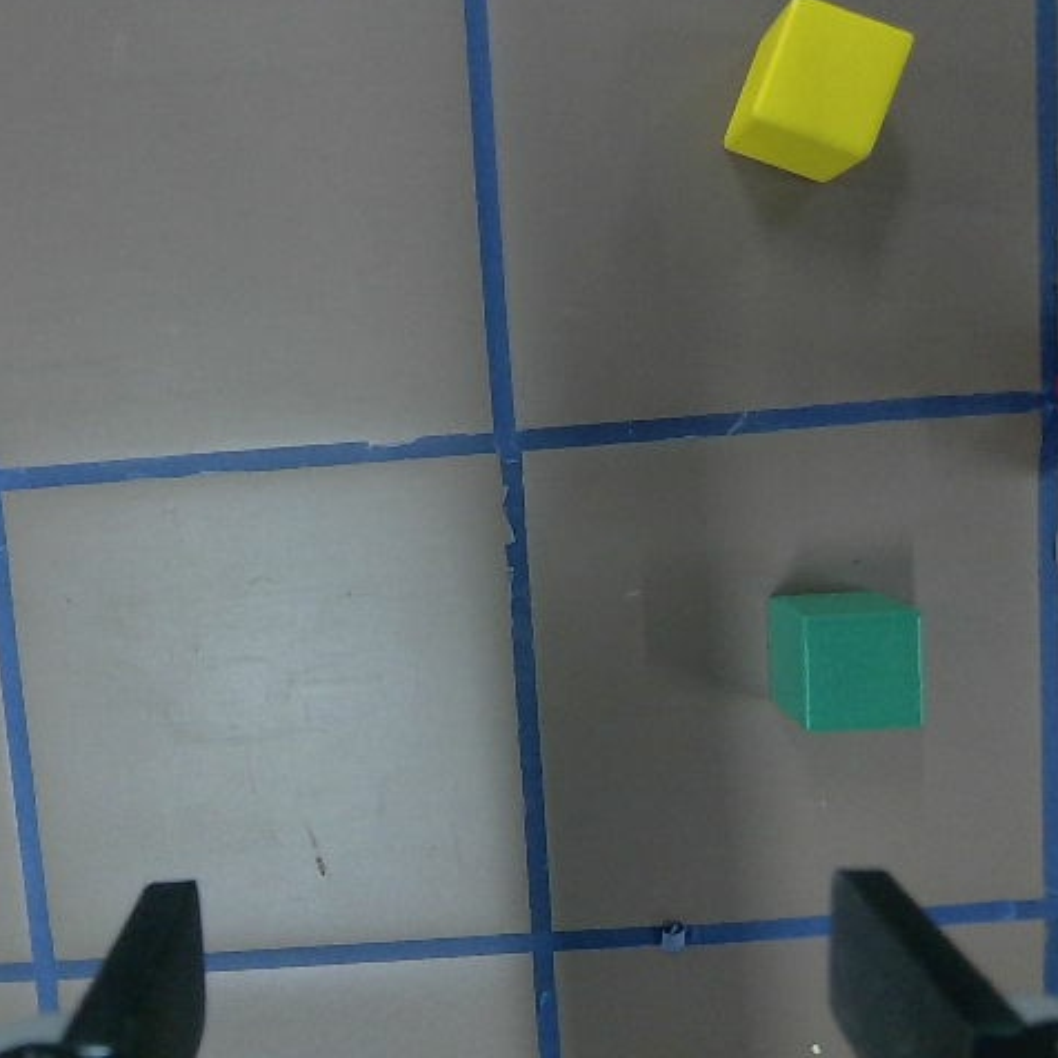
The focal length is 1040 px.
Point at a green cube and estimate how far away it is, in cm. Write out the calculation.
Position in the image: (845, 652)
Edge pixels: (770, 661), (921, 661)
Size in the image = 921 - 770 = 151 px
Physical size ≈ 6.3 cm
Distance from the camera = focal length · physical size / size in the image = 1040 · 6.3 / 151 = 43.4 cm
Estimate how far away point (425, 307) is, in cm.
45.8
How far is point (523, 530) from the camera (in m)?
0.474
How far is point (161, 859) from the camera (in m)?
0.505
